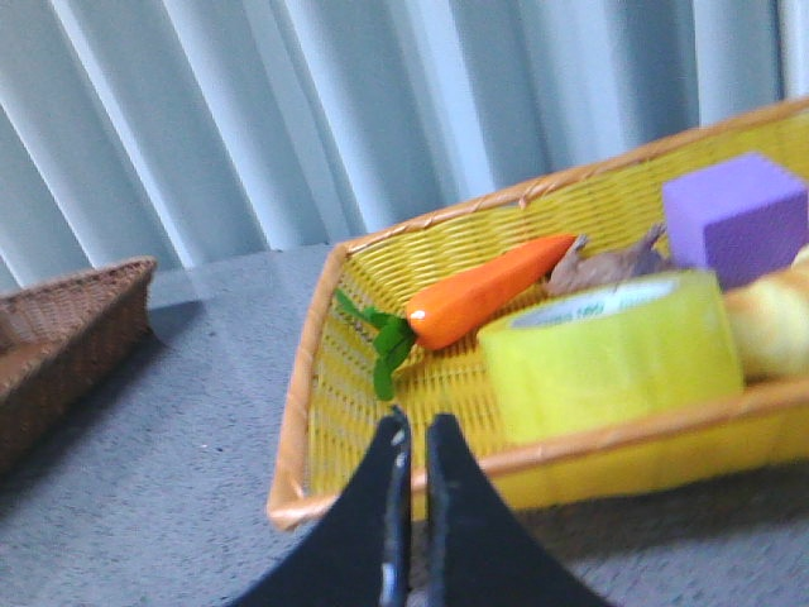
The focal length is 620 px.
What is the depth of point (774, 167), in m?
0.370
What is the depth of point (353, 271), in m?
0.477
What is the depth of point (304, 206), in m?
0.763
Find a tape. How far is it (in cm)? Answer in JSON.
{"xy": [613, 353], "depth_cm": 24.1}
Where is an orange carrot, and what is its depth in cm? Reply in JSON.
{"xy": [492, 291], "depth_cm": 41.7}
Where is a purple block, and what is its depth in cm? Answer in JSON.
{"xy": [733, 215], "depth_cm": 34.7}
